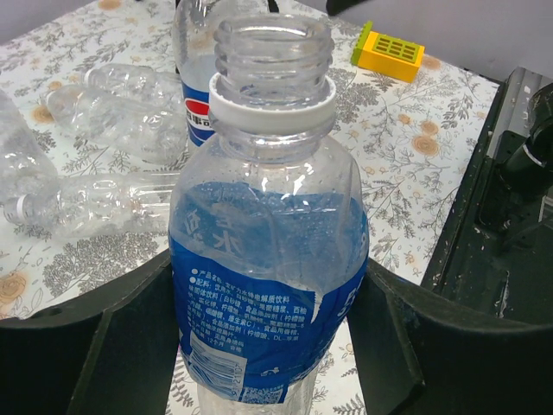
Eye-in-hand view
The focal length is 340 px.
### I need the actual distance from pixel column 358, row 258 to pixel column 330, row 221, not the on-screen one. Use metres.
about 0.017 m

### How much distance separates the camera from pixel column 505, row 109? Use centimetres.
about 55.4 cm

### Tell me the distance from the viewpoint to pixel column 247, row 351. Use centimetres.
about 10.4 cm

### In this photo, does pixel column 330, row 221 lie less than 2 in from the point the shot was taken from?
no

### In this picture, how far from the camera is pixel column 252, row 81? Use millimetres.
about 74 mm

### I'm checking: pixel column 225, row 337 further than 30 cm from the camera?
no

